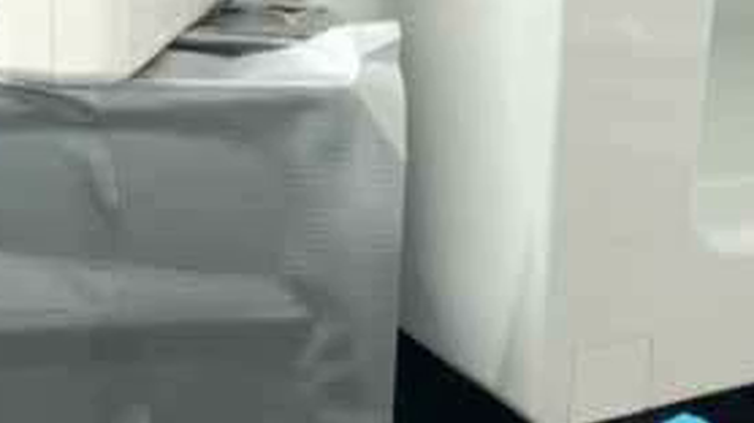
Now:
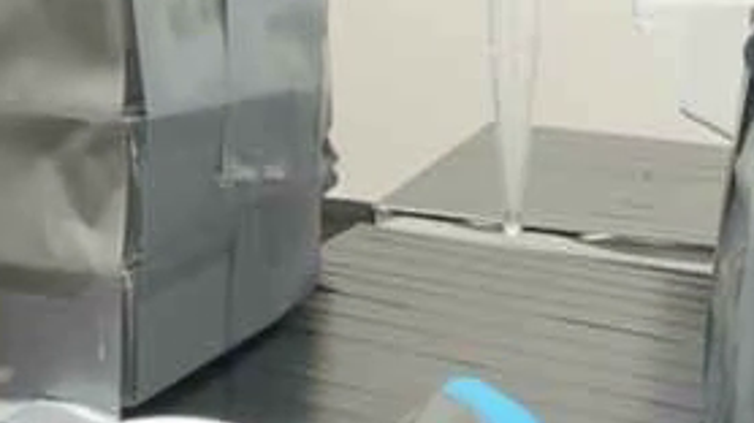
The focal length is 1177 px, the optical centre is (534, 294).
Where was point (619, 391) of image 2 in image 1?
out of view
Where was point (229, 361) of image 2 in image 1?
out of view
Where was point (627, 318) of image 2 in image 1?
out of view
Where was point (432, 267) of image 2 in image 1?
out of view
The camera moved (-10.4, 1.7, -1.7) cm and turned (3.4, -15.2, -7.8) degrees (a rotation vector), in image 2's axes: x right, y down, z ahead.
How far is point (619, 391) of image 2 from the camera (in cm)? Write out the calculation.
Same point in image 1: out of view, so can't triangulate
Depth ≈ 33.2 cm
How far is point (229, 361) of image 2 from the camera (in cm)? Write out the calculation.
Same point in image 1: out of view, so can't triangulate
Depth ≈ 33.2 cm
